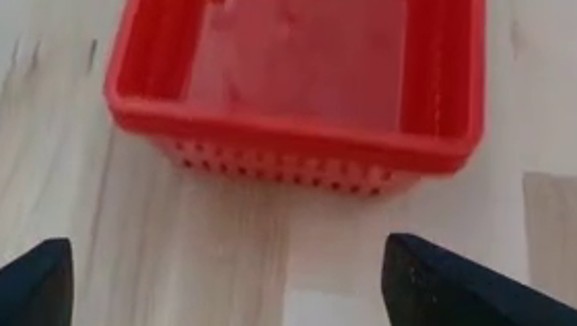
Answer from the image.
Need the closer of pixel (559, 147) and pixel (235, 314) to the camera. Answer in a sentence. Answer: Pixel (235, 314) is in front.
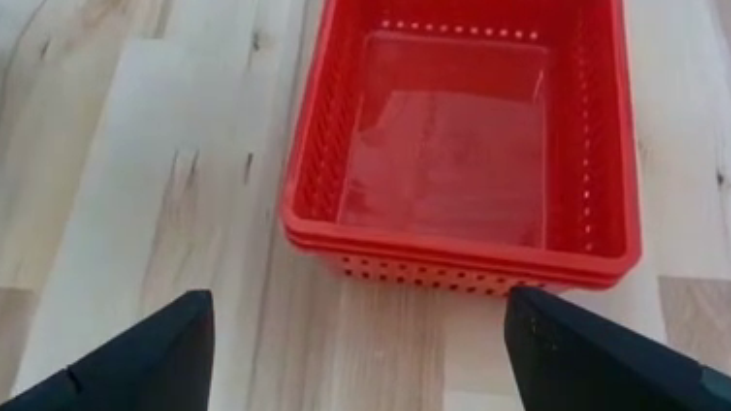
Need the closer of pixel (305, 206) and pixel (516, 63) to the camera. Answer in a sentence. Answer: Pixel (305, 206) is in front.
